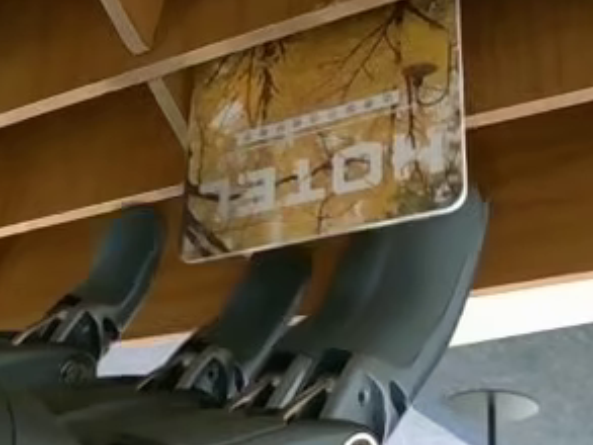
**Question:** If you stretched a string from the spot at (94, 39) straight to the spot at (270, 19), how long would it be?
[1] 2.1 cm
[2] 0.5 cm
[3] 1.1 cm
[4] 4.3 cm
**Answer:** [4] 4.3 cm

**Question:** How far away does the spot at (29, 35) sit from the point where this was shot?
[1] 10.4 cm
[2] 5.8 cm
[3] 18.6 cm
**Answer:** [3] 18.6 cm

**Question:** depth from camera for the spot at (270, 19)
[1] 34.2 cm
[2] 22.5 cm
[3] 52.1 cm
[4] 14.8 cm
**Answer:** [4] 14.8 cm

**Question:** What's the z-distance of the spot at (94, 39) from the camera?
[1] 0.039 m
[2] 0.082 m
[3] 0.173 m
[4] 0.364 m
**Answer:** [3] 0.173 m

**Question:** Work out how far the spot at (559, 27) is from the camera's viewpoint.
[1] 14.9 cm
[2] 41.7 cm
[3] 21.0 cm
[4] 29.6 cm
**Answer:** [1] 14.9 cm

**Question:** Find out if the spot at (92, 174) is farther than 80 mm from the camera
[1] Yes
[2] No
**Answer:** [1] Yes

